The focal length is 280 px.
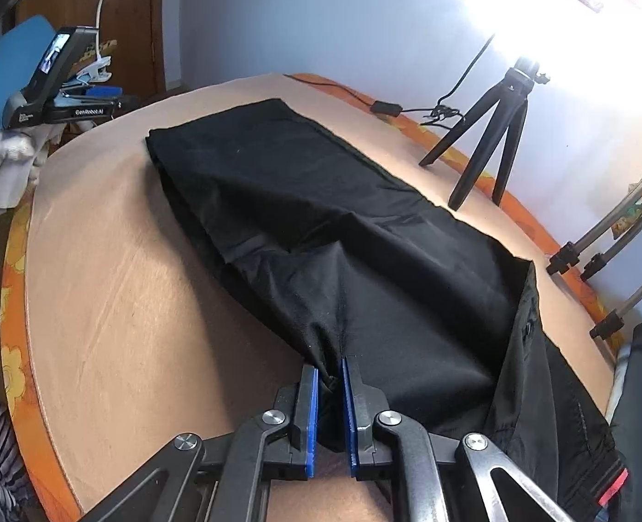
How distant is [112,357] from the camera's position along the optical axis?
13.9cm

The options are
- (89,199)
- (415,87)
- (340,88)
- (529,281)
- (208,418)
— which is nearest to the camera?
(208,418)

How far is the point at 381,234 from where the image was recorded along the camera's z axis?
0.188 m

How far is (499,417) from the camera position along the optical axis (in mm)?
129

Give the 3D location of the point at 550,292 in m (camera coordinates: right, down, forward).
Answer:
(0.268, 0.029, 0.249)

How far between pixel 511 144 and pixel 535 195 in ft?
0.415

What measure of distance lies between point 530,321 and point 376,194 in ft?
0.585

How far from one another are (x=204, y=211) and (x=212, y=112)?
25.2 centimetres

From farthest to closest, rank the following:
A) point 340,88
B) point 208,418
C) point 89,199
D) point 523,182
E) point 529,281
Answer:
point 340,88, point 523,182, point 89,199, point 529,281, point 208,418

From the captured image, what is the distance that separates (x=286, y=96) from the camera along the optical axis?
1.381 ft

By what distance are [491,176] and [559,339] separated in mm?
267

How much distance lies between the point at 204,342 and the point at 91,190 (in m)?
0.234

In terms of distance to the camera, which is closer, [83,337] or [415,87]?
[83,337]

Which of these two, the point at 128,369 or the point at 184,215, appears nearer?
the point at 128,369

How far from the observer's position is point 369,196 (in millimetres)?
261

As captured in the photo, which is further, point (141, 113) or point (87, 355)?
point (141, 113)

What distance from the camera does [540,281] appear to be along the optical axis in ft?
0.837

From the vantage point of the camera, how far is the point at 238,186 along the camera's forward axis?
0.719 ft

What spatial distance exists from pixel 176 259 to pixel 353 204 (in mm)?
154

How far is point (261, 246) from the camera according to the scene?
0.625 ft

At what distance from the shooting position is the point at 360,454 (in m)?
0.059

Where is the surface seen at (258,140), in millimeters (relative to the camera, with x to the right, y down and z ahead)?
(-70, -139, 298)

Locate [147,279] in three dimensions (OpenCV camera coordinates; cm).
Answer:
(-12.6, 1.1, 17.8)
